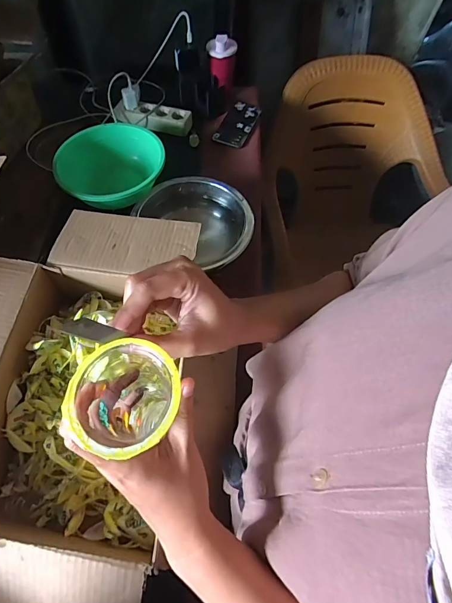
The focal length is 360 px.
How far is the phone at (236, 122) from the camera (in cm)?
92.7
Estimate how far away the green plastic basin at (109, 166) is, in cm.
78.2
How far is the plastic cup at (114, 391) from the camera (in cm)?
27.7
